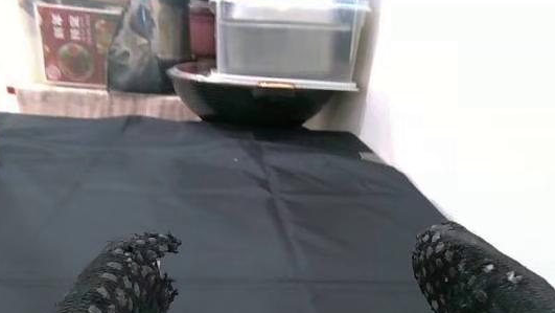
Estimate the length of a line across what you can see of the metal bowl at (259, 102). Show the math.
True span: about 28.1 cm
Edge pixels: (173, 83), (314, 115)
Span in the image = sqrt((314 - 173)^2 + (115 - 83)^2) = 145 px
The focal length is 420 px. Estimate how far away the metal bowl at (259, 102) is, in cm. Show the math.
Distance from the camera = focal length * true span / span in the image = 420 * 28.1 / 145 = 81.4 cm
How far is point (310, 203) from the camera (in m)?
0.490
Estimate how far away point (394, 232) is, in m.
0.437
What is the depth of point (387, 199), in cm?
52.0
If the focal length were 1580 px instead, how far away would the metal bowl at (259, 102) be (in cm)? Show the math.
Distance from the camera = focal length * true span / span in the image = 1580 * 28.1 / 145 = 306.2 cm
